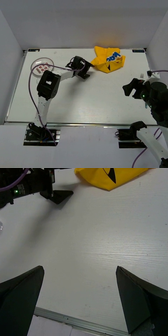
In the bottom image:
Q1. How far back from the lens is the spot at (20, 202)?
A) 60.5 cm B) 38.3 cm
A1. A

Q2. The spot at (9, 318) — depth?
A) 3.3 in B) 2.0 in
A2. A

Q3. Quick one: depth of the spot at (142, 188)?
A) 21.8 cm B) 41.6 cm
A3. B

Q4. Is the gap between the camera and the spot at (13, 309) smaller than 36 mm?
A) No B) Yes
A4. A

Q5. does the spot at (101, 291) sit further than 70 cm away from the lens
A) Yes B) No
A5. B

